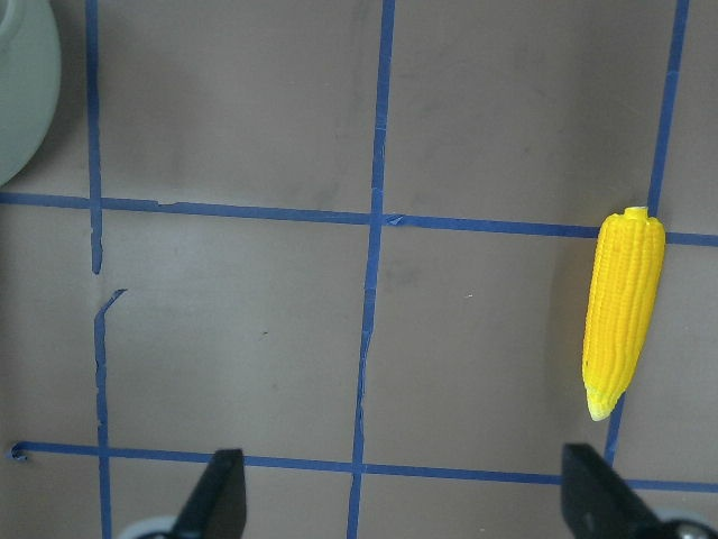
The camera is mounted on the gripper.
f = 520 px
[request] Tell me which way, left or right, the TCP should go for the corn seen at <632, 238>. Format: JSON
[reply] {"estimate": "right"}
[request] Would the corn seen at <632, 238> remain out ahead of the end effector after it moves 17 cm forward? Format: JSON
[reply] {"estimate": true}
